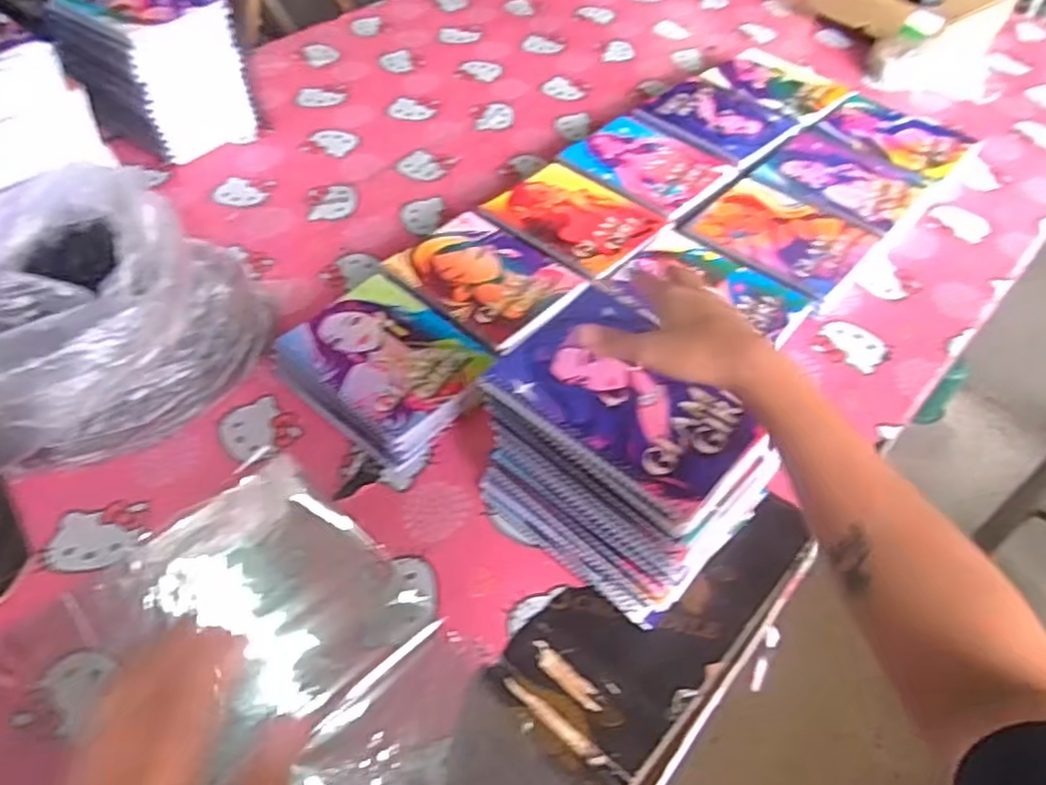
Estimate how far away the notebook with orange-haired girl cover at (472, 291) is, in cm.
84.4
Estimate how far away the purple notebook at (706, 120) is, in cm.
107.7
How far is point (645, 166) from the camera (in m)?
0.993
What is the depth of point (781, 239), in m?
0.896
